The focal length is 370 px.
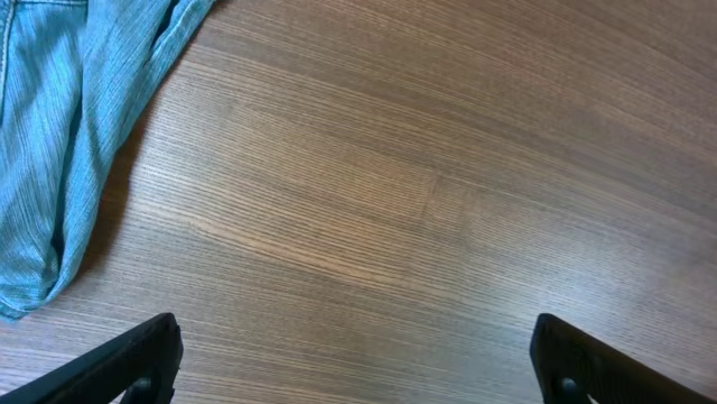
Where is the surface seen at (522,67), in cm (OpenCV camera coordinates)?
(14.2, -11.7, 31.4)

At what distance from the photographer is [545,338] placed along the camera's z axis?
89 mm

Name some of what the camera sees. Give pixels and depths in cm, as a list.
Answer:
- denim shorts (67, 124): 22.1 cm

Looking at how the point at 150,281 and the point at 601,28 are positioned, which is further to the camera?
the point at 601,28

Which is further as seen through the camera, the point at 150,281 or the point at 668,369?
the point at 668,369

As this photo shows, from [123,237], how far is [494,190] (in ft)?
0.922

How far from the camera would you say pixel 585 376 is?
7.4 centimetres

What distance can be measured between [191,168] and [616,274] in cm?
37.0

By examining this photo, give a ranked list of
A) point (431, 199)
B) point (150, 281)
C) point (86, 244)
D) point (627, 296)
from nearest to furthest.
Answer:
1. point (86, 244)
2. point (150, 281)
3. point (431, 199)
4. point (627, 296)

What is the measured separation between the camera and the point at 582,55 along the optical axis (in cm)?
32.8

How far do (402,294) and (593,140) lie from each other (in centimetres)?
22.3

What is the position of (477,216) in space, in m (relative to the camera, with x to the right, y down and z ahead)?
(0.098, 0.011, 0.300)

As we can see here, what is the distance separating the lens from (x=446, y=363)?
11.40 inches

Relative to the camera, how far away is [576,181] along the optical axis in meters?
0.321

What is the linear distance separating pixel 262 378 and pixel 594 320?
286 mm

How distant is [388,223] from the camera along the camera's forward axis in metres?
0.283

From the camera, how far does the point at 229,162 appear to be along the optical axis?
0.260 metres

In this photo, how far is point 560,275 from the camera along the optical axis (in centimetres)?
31.5
